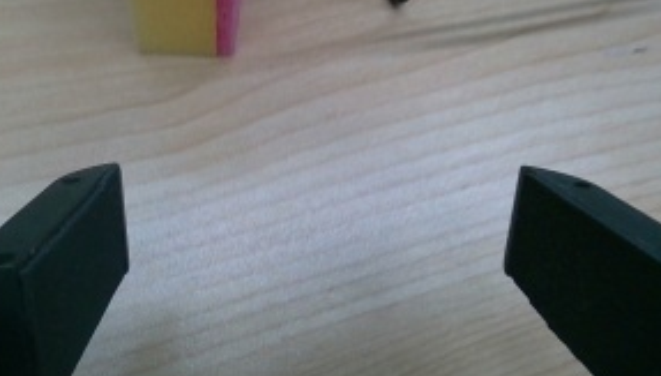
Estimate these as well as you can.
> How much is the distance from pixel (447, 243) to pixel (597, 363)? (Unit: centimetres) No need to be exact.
My estimate is 6 centimetres.
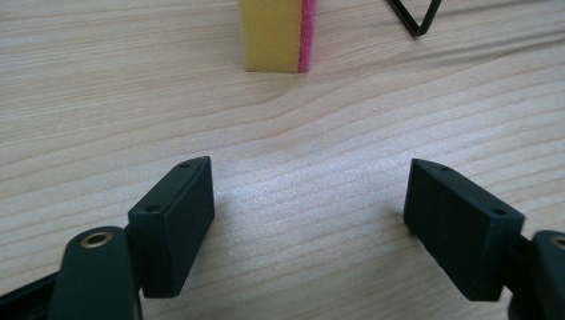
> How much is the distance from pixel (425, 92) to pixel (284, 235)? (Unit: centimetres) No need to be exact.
My estimate is 9 centimetres.
